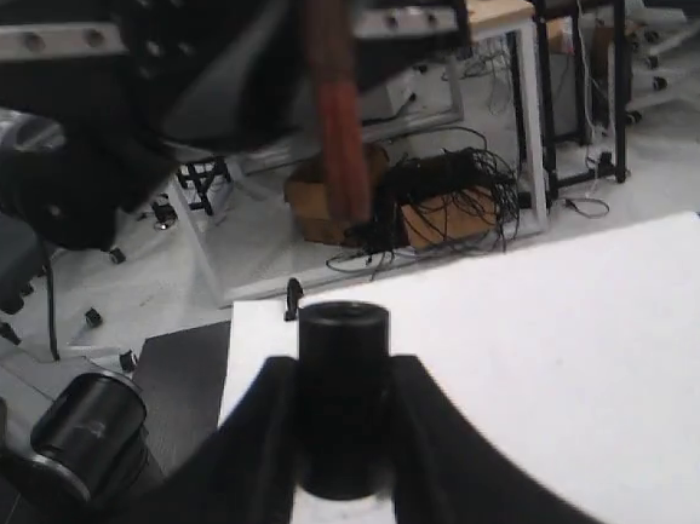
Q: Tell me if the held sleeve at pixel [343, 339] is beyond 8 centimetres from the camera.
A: yes
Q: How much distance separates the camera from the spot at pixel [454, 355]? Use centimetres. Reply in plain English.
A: It's about 65.2 centimetres away.
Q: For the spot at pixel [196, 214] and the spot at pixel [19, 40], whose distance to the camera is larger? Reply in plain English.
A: It's the spot at pixel [196, 214].
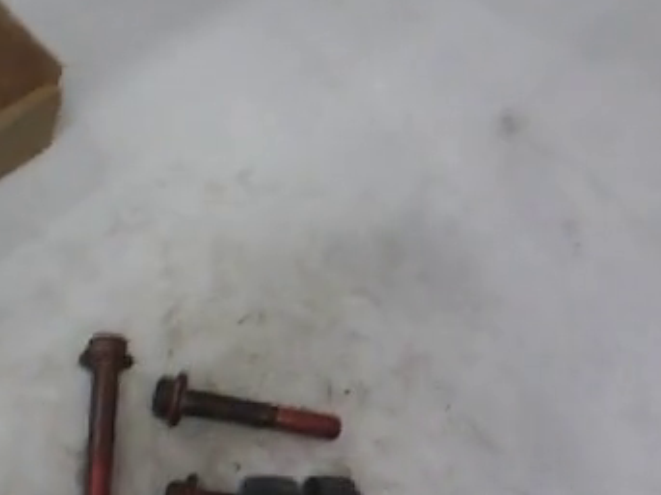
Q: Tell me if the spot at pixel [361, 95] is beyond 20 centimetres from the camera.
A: yes
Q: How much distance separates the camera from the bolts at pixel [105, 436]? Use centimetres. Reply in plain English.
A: It's about 33.3 centimetres away.
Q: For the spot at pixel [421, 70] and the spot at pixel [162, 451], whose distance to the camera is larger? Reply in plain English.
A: It's the spot at pixel [421, 70].
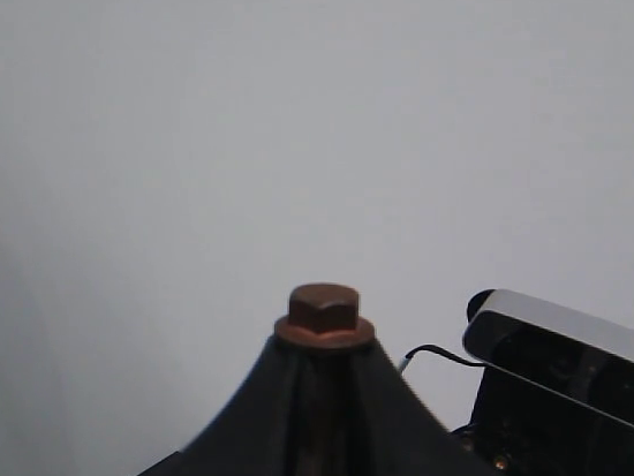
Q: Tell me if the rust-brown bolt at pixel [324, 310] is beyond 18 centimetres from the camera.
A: no
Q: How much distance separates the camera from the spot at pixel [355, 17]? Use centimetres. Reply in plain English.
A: It's about 62.9 centimetres away.
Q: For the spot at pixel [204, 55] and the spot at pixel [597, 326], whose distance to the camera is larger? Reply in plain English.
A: It's the spot at pixel [204, 55].
